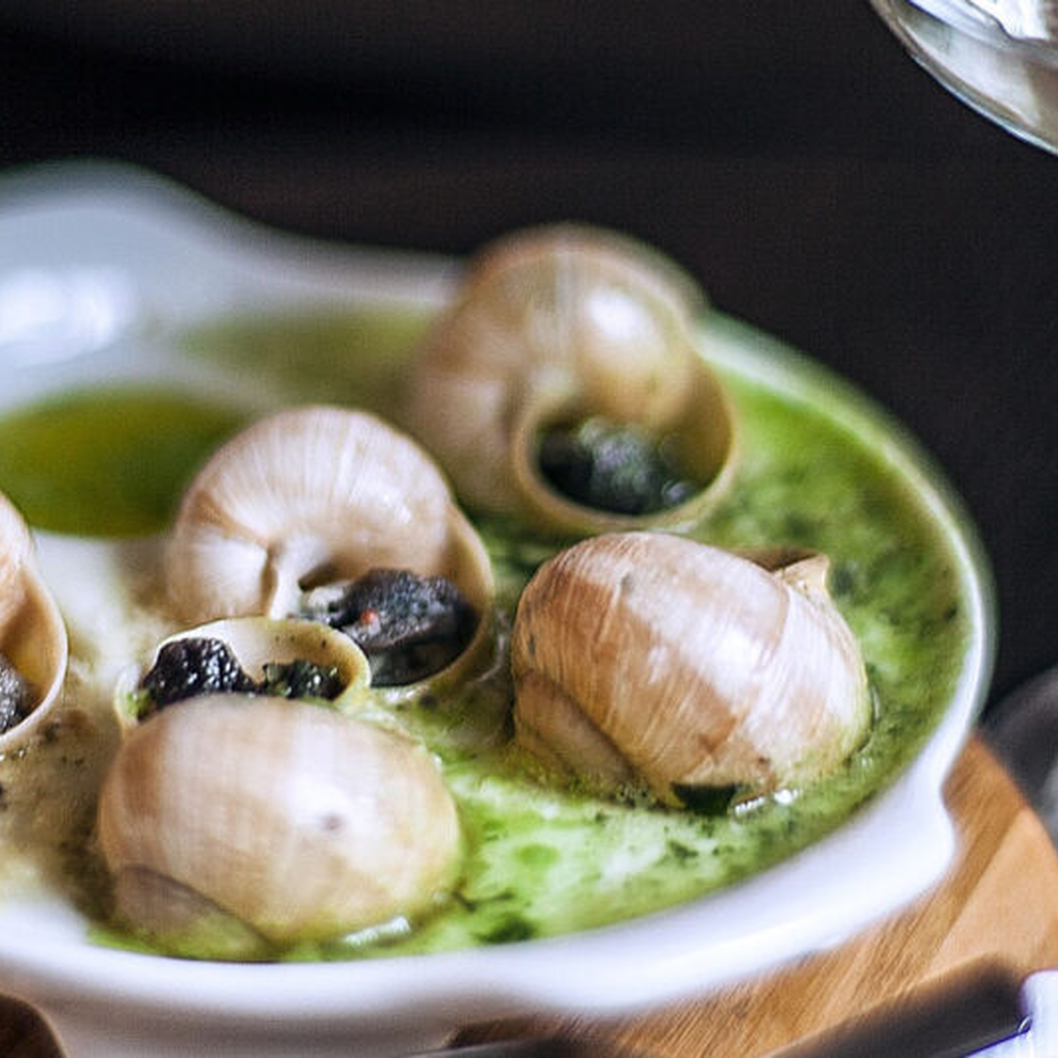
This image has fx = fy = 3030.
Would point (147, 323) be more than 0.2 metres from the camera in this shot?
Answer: Yes
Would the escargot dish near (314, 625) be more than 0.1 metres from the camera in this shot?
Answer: Yes
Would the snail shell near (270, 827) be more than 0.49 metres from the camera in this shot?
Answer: No
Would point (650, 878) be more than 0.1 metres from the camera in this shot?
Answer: Yes
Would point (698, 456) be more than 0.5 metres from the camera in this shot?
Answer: No
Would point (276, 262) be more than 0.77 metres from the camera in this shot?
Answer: No
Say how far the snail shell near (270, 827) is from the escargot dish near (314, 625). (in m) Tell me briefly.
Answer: 0.037 metres or so.
